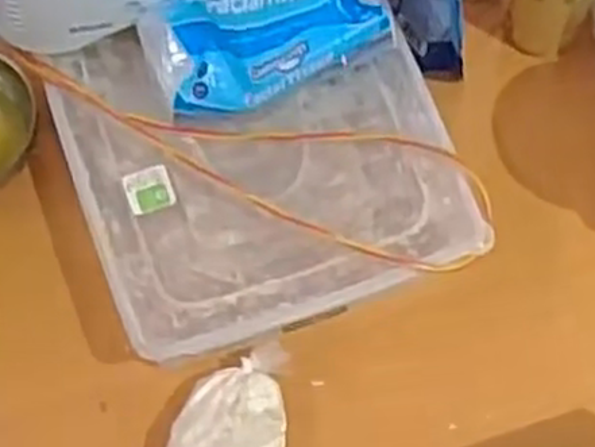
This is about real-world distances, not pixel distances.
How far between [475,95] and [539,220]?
131 mm

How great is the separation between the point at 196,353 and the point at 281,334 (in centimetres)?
7.3

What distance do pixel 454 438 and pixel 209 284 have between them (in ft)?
0.74

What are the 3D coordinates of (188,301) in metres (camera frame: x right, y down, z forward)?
(-0.081, 0.058, 0.739)

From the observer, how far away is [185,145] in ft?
2.62

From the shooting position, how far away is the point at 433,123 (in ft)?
2.63

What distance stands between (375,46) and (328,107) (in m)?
0.06

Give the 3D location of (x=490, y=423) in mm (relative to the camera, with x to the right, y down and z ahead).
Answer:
(151, 156, 773)

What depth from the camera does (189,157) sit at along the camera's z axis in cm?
79.3

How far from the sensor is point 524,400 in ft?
2.54

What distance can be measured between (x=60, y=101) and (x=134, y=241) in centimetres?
14.0

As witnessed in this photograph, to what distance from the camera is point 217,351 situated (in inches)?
30.44

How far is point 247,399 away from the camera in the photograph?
72.8cm

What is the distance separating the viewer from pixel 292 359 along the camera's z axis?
76.2cm

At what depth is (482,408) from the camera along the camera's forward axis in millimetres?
774

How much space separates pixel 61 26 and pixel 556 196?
1.383 ft

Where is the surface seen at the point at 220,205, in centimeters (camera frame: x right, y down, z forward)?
(-5.9, -1.3, 77.7)

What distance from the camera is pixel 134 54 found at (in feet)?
2.70
